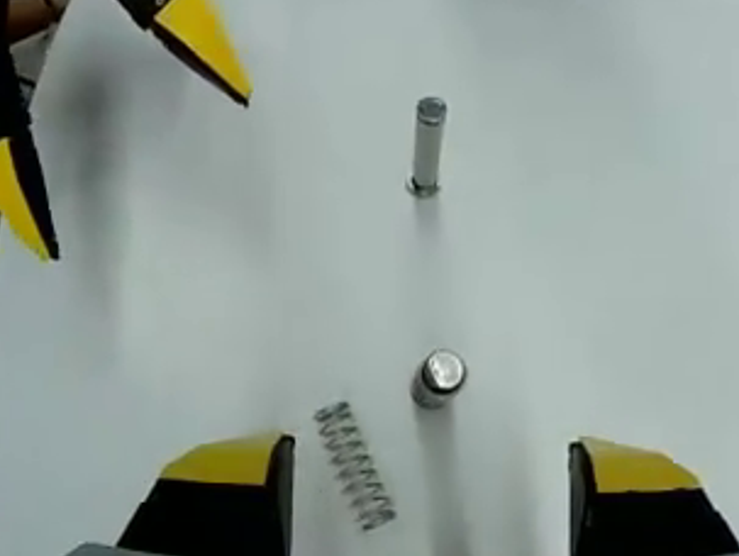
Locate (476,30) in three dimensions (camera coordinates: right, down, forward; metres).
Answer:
(0.062, -0.146, 0.275)

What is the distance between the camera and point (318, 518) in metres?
0.196

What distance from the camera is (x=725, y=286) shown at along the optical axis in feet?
0.718

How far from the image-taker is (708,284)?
0.220 m

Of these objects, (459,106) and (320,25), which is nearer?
(459,106)

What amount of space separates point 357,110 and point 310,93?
0.093 feet

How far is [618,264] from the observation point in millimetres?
226

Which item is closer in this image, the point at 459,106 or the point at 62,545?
the point at 62,545

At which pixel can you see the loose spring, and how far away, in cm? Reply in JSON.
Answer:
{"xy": [354, 462], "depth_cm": 20.3}

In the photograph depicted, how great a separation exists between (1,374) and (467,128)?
279 millimetres

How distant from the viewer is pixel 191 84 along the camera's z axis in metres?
0.270

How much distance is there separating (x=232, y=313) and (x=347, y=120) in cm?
11.3

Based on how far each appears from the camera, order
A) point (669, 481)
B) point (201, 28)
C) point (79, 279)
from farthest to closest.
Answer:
point (79, 279)
point (201, 28)
point (669, 481)

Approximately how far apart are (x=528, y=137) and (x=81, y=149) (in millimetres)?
250

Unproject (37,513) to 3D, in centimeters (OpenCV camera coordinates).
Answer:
(-16.3, 11.9, 19.6)

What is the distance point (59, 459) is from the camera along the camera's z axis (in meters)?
0.205

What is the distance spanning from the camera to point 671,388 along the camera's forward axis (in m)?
0.205

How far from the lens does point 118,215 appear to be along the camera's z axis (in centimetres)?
24.4
